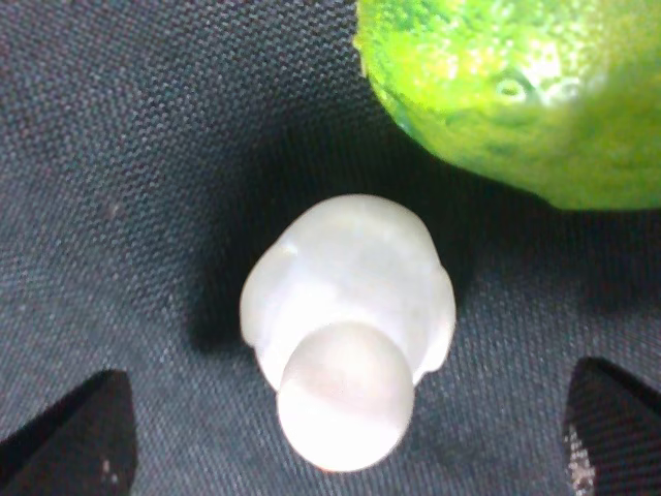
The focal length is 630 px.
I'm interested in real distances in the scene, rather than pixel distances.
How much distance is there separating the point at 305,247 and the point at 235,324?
0.127 ft

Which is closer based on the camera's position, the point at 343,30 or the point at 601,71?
the point at 601,71

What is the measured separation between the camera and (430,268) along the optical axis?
12.2 cm

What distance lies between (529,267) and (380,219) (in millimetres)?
43

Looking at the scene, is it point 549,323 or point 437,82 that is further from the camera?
point 549,323

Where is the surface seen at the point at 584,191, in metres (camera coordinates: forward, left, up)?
(0.089, -0.036, 0.008)

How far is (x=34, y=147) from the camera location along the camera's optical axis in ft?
0.442

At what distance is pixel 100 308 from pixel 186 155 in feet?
0.142

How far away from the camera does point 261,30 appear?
0.125 meters

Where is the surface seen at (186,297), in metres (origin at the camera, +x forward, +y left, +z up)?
(0.147, 0.034, -0.012)

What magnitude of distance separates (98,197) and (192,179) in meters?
0.021

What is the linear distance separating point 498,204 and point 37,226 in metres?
0.102

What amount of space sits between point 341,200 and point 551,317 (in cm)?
6.0

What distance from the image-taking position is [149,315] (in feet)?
0.487

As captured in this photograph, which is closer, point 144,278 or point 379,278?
point 379,278

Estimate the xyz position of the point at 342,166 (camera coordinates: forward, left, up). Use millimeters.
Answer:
(134, -3, 17)

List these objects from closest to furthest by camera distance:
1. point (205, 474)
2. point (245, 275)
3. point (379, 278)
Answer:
point (379, 278) → point (245, 275) → point (205, 474)

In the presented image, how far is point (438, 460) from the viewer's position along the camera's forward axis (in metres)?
0.164

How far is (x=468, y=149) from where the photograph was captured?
3.58 inches

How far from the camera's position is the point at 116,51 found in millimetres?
127

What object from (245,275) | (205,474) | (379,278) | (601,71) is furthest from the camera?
(205,474)

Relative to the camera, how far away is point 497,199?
0.137 m

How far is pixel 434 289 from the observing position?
0.401 ft
